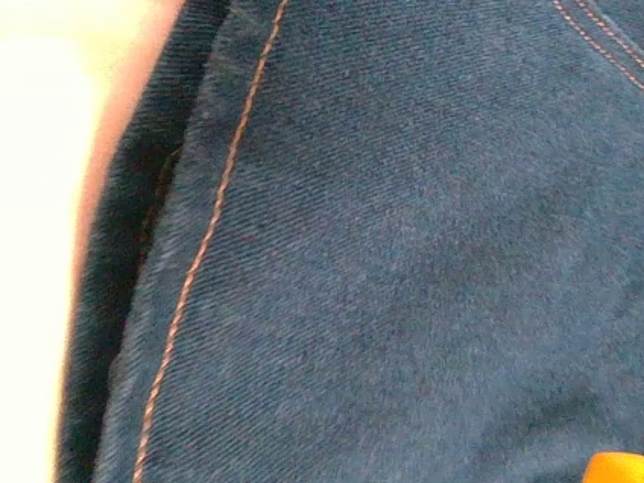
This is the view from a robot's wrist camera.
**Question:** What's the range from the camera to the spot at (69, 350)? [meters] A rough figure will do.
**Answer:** That's 0.12 m.

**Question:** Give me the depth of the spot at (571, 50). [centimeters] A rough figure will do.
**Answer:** Roughly 19 cm.

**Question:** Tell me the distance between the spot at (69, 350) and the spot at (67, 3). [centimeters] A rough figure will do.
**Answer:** Roughly 7 cm.

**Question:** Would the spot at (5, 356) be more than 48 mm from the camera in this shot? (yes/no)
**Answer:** yes

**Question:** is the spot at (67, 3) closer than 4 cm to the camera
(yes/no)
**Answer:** no

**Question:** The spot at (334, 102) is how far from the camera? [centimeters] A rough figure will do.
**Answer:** Approximately 13 cm.

